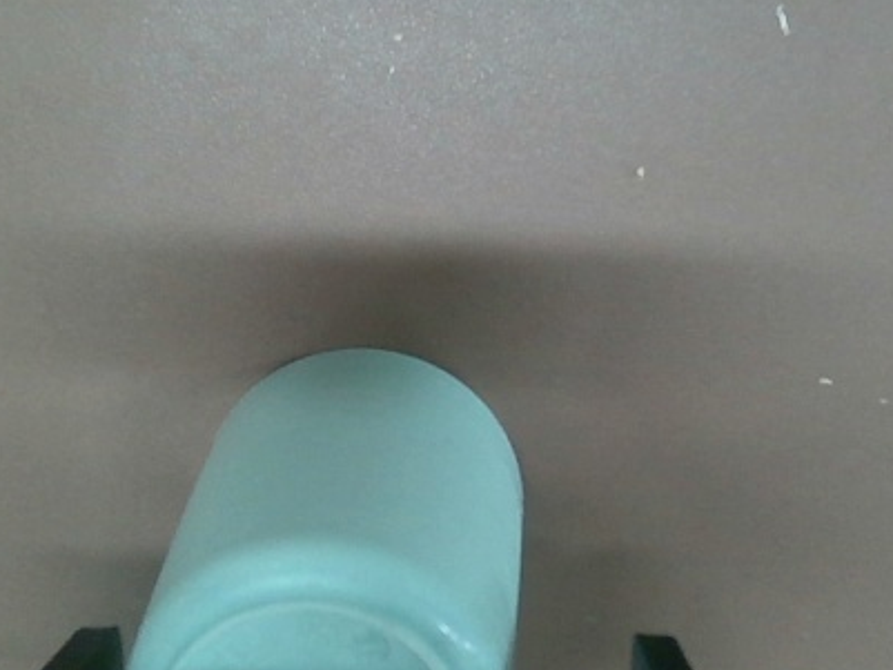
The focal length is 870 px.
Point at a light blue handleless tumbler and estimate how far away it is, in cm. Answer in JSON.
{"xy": [319, 662], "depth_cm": 11.9}
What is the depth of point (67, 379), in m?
0.19
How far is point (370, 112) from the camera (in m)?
0.18
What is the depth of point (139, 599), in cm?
20.6
